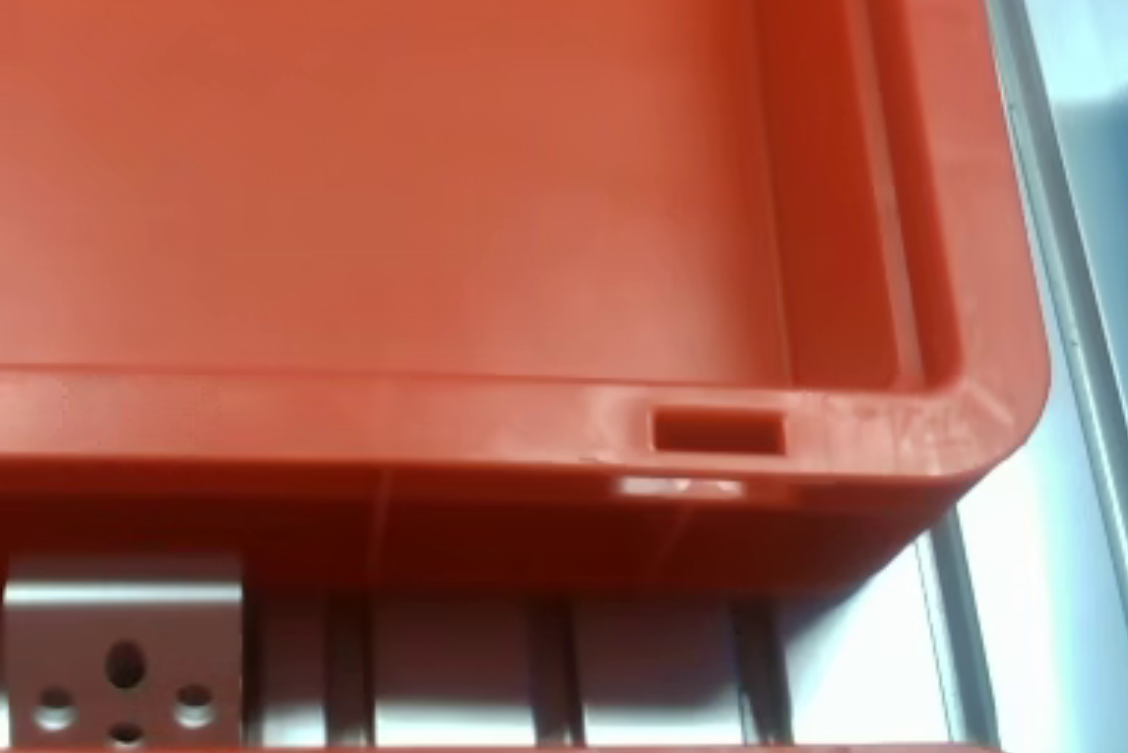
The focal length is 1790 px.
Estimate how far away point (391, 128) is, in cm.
40.1
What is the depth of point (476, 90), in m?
0.41
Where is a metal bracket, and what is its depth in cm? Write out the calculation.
Pixel: (125, 654)
Opposite edges: (7, 654), (240, 654)
Apparent size = 240 - 7 = 233 px
Actual size ≈ 4.0 cm
Depth = focal length * actual size / apparent size = 1790 * 4.0 / 233 = 30.7 cm
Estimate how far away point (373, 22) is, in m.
0.41
